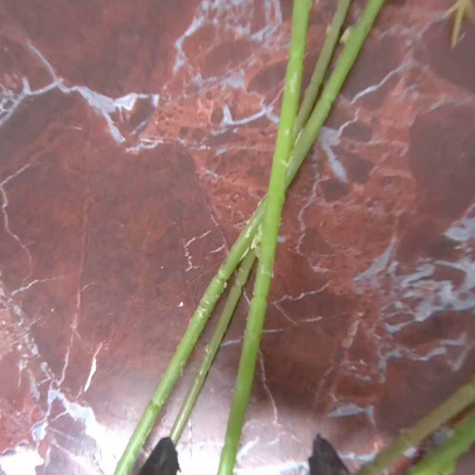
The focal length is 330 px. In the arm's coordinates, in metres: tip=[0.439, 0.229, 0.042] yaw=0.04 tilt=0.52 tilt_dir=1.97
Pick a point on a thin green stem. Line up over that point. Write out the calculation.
Thin green stem: at (255, 348)
Where the gripper would land: (250, 411)
Offset right in the picture: about 0.003 m
Offset up in the picture: about 0.023 m
Picture right, in the arm's axes = (cos(yaw), sin(yaw)) = (cos(0.04), sin(0.04)) = (0.999, 0.040)
Picture up, in the arm's axes = (-sin(yaw), cos(yaw)) = (-0.040, 0.999)
Move = offset right * picture right + offset up * picture up = 0.003 * (0.999, 0.040) + 0.023 * (-0.040, 0.999) = (0.002, 0.023) m
Target = tip + move = (0.439, 0.229) + (0.002, 0.023) = (0.441, 0.252) m
Length of the move = sqrt(0.002^2 + 0.023^2) = 0.023 m
Lined up already (within 0.02 m)? 0.023 >= 0.02, so no
